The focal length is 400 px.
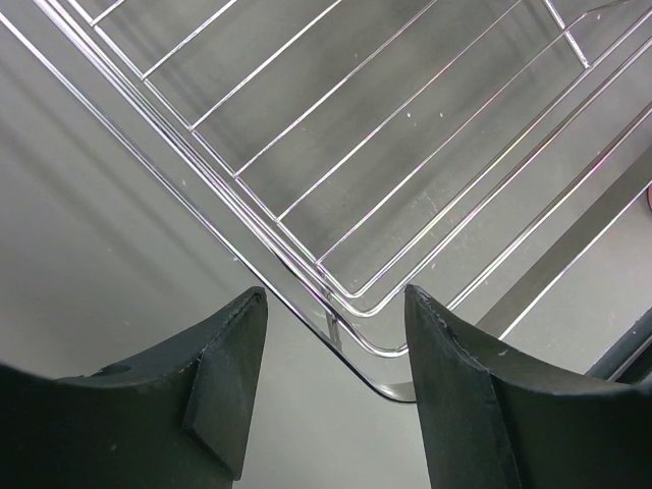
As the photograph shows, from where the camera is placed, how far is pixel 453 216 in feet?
0.814

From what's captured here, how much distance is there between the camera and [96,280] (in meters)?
0.205

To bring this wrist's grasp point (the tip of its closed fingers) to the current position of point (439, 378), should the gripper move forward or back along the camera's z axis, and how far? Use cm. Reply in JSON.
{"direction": "back", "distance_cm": 5.2}

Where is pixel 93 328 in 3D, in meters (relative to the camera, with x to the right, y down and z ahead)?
(-0.125, 0.044, 0.208)

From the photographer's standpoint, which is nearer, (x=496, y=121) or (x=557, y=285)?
(x=496, y=121)

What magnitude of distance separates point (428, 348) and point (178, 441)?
6.7cm

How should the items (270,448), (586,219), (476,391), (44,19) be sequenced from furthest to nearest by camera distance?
(586,219) → (270,448) → (44,19) → (476,391)

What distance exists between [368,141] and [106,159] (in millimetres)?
140

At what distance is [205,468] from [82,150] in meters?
0.178

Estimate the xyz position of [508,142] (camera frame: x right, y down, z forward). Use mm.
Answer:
(113, -65, 251)

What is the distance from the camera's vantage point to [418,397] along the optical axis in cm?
12.2

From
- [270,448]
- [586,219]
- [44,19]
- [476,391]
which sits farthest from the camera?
[586,219]

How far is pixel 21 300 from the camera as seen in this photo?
0.199 m

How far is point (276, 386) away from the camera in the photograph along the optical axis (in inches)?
9.20

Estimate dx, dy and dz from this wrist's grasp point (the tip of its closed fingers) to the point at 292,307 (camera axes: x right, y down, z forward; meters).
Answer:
(-0.023, 0.017, 0.081)

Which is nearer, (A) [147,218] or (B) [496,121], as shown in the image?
(A) [147,218]

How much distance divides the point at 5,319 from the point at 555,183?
32.9 cm

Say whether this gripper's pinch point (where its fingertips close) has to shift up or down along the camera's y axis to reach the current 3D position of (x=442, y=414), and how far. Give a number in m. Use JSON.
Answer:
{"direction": "down", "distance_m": 0.021}

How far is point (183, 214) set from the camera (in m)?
0.212

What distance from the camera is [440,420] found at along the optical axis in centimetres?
9.6

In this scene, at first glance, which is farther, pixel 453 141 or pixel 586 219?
pixel 586 219

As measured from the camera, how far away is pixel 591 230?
272 millimetres

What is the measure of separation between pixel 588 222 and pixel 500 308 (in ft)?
0.286

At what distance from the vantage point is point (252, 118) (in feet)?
0.703

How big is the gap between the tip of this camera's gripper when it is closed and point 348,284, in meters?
0.088

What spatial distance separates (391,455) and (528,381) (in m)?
0.226

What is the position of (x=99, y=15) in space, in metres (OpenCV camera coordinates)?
(-0.114, -0.112, 0.193)
